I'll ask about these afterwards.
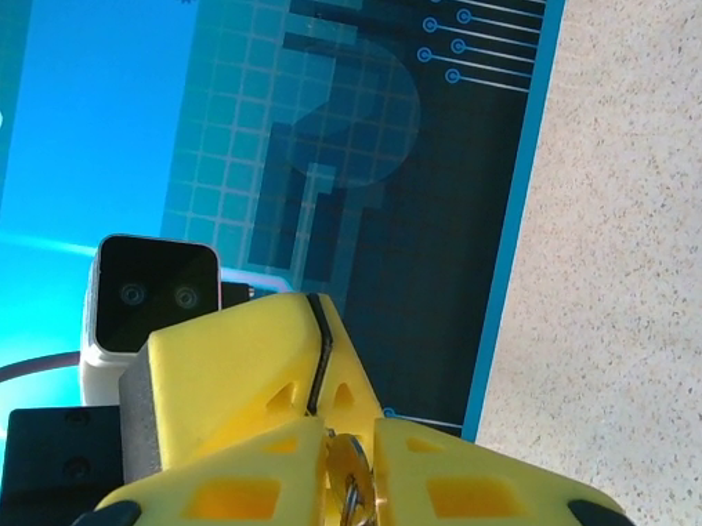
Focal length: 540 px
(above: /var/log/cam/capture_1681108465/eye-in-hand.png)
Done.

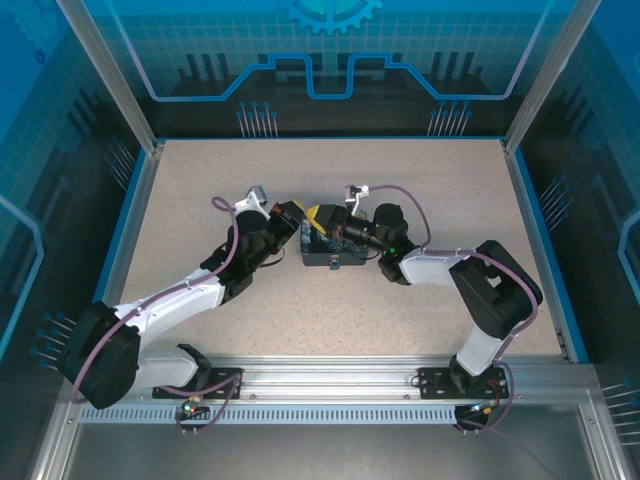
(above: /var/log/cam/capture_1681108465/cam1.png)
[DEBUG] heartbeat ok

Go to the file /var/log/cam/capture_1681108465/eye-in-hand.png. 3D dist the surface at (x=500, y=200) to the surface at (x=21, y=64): 0.601 m
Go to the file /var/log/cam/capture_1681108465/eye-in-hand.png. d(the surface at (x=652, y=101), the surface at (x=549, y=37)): 0.289 m
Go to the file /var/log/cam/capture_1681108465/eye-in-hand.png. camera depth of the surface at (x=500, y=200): 0.675 m
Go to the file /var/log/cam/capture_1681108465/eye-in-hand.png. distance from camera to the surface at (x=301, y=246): 0.664 m
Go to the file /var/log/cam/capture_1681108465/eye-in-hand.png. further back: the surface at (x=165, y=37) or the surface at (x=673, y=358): The surface at (x=165, y=37)
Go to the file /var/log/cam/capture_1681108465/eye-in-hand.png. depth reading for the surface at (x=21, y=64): 0.621 m
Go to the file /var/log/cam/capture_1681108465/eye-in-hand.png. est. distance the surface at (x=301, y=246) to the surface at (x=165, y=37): 0.298 m
